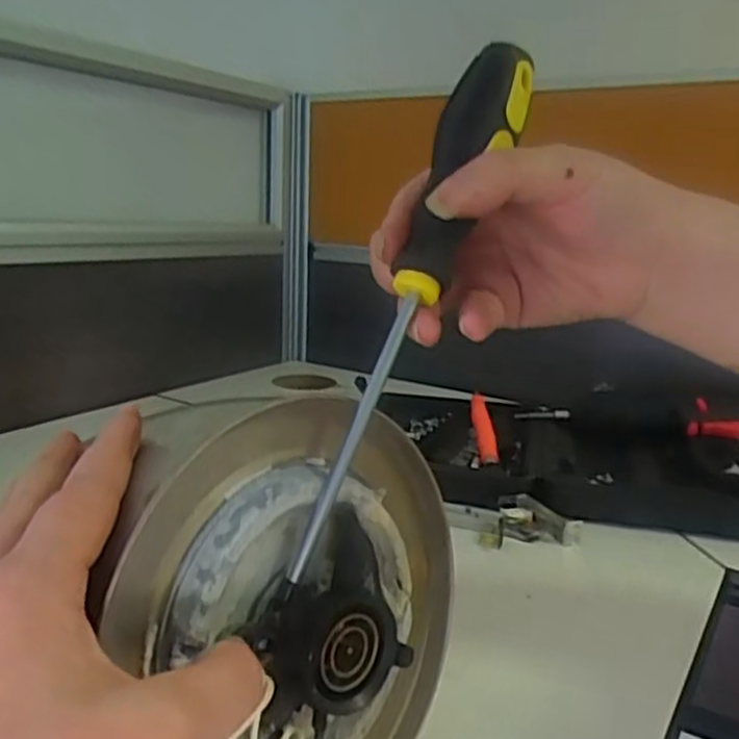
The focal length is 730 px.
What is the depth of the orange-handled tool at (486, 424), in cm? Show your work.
Opposite edges: (477, 393), (491, 464)
Actual size across the line of sight ≈ 6.5 cm
Size in the image = √((491 - 477)² + (464 - 393)²) = 72 px
Depth = focal length × actual size / size in the image = 730 × 6.5 / 72 = 65.9 cm
